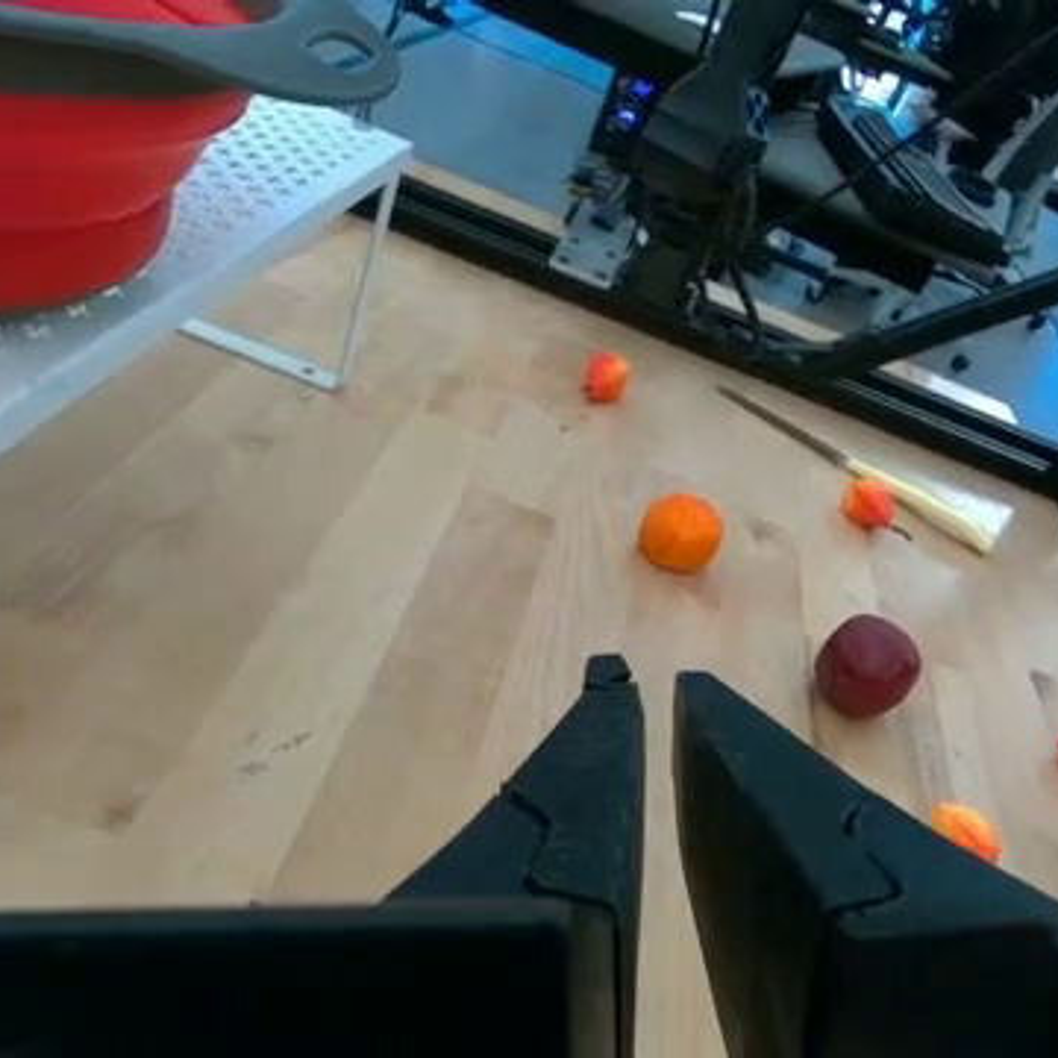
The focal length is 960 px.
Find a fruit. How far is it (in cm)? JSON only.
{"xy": [871, 656], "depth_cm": 42.9}
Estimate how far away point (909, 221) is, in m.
1.015
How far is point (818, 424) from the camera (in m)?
0.706
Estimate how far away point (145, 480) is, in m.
0.410
